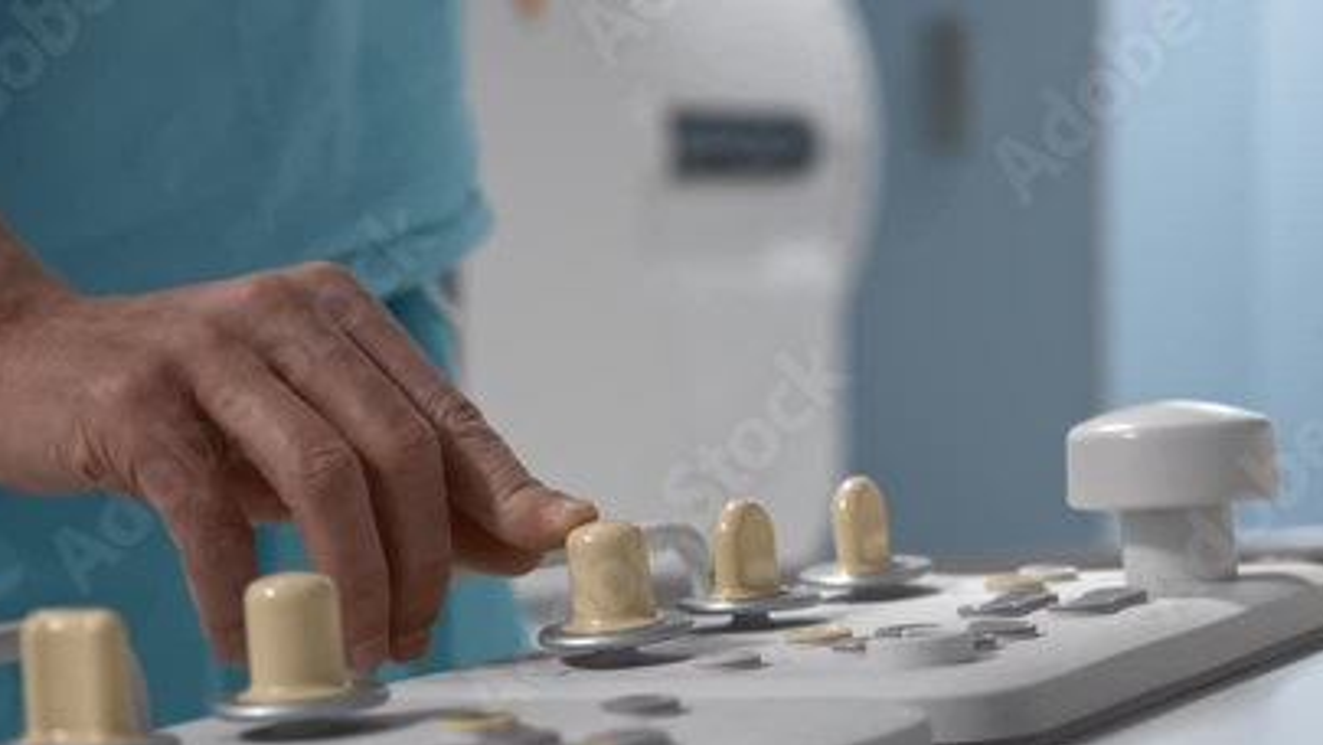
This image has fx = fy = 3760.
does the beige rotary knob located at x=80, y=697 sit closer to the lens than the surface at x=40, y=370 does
Yes.
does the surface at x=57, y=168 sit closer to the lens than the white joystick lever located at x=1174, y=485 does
No.
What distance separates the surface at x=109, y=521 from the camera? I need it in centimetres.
132.2
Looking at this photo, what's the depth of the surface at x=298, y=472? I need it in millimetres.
964
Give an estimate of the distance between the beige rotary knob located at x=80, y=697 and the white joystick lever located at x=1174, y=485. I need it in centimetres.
34.3
